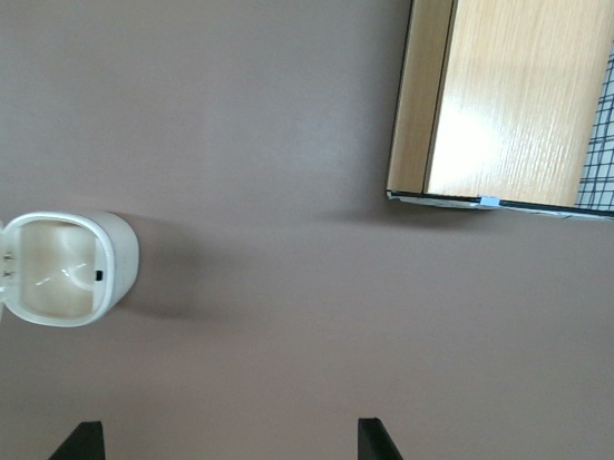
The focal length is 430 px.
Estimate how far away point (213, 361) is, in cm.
63.6
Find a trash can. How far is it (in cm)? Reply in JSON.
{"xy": [60, 267], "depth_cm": 57.8}
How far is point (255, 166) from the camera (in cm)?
58.3
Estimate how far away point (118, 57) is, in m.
0.557
